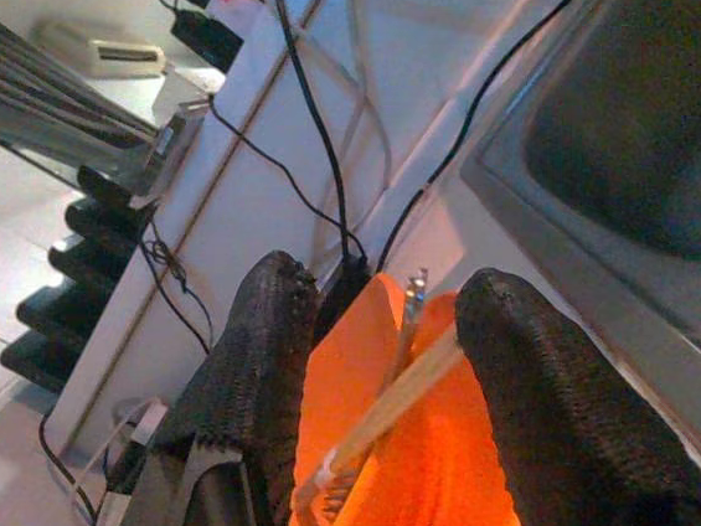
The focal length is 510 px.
Q1. Looking at this photo, what's the depth of the fork @ (410, 377)?
A1. About 151 mm

Q2. Given the spot at (402, 385) and the spot at (36, 362), return the one farther from the camera.
A2. The spot at (36, 362)

Q3. Which is further off, the spot at (439, 489) or the spot at (243, 181)?
A3. The spot at (243, 181)

Q4. Need the farther of the spot at (145, 419) and the spot at (370, 493) from the camera.
A4. The spot at (145, 419)

Q5. Kindly provide the distance between the spot at (439, 489) and the fork @ (410, 377).
A5. About 85 mm

Q6. Let me know the depth of the spot at (366, 292).
A6. About 285 mm

